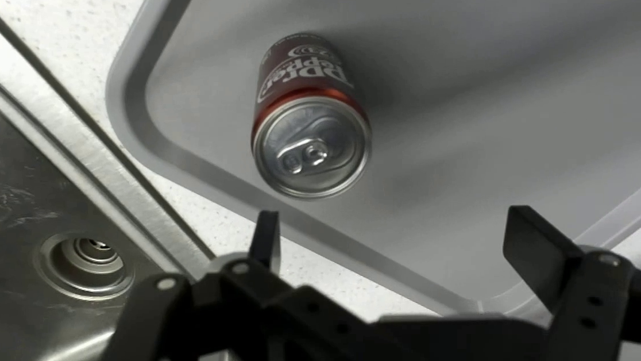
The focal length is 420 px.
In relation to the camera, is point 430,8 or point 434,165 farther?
point 434,165

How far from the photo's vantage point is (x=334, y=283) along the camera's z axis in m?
0.388

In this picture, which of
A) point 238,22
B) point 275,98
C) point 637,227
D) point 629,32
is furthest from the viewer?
point 637,227

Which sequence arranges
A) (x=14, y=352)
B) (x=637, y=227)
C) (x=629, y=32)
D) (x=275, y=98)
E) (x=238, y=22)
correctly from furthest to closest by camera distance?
1. (x=14, y=352)
2. (x=637, y=227)
3. (x=629, y=32)
4. (x=238, y=22)
5. (x=275, y=98)

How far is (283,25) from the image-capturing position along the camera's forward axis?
25.8cm

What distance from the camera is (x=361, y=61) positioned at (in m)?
0.275

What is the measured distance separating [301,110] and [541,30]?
0.634ft

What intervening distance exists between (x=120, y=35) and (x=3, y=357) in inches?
22.48

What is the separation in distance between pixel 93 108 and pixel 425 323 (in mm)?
267

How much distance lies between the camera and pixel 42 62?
258 millimetres

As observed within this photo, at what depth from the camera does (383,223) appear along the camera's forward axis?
352 millimetres

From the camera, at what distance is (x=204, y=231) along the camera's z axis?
343 mm

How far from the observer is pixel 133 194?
31.5 cm

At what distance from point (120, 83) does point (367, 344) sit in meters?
0.236

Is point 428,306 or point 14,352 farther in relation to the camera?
point 14,352

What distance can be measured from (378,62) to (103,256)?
457mm

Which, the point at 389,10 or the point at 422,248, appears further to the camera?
the point at 422,248

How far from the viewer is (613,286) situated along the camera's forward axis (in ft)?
0.319

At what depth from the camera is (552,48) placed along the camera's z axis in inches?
11.18

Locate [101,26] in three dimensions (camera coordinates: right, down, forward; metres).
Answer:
(-0.132, -0.093, 0.251)

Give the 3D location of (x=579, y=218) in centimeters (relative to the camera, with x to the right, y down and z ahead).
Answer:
(22.7, 3.3, 37.1)

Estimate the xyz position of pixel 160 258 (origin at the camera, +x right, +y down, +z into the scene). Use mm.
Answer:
(-136, 67, 355)

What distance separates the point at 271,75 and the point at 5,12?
167mm
